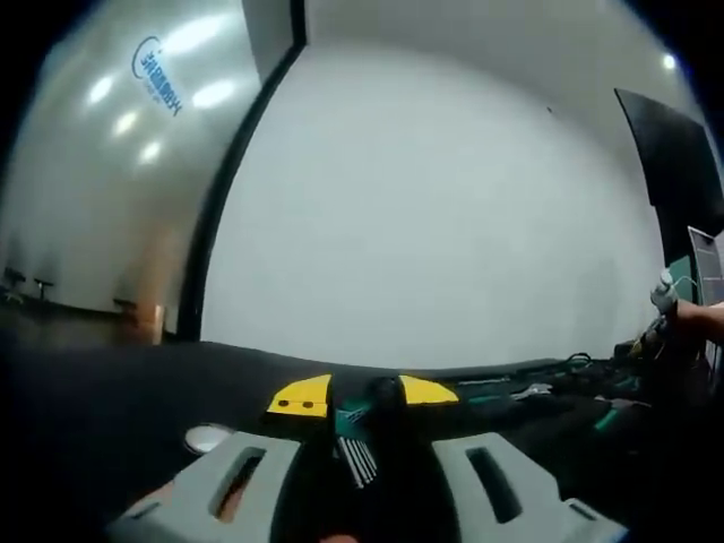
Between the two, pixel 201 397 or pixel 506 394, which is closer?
pixel 201 397

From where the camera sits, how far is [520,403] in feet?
0.681

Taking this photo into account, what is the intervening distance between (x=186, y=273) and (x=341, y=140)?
0.659 metres

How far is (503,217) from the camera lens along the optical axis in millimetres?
756

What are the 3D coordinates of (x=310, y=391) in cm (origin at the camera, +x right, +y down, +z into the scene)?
(-2.5, 5.2, 9.3)

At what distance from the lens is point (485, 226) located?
0.739 meters

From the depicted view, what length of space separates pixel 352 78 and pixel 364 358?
1.118 metres

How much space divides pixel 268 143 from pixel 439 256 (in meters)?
0.698

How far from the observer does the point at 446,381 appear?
35.1cm

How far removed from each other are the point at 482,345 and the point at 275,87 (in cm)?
128.8

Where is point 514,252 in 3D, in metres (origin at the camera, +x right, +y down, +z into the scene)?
(0.519, -0.067, 0.736)

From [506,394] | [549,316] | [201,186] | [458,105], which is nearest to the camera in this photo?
[506,394]

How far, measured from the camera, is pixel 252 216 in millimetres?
658

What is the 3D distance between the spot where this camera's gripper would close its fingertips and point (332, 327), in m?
0.521

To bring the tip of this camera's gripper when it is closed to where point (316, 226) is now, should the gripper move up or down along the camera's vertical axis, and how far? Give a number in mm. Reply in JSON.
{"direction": "up", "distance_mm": 180}

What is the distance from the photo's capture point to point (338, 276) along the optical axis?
655mm

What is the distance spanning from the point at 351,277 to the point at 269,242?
257 millimetres

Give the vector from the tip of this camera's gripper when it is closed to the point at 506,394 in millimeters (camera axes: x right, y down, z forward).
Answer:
(189, 114, 129)

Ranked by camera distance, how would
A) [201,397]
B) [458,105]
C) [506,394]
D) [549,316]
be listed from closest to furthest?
[201,397], [506,394], [549,316], [458,105]

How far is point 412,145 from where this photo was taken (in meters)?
0.768

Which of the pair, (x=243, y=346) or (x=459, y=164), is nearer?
(x=243, y=346)

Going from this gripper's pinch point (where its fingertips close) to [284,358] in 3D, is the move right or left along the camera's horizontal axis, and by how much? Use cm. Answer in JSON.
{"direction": "left", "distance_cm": 20.6}

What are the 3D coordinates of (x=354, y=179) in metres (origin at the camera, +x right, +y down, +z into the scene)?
(-0.040, -0.290, 0.716)

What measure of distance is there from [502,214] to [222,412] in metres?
0.928

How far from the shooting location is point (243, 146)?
0.689 m

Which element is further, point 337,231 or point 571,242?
point 571,242

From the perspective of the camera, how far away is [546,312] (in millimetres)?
713
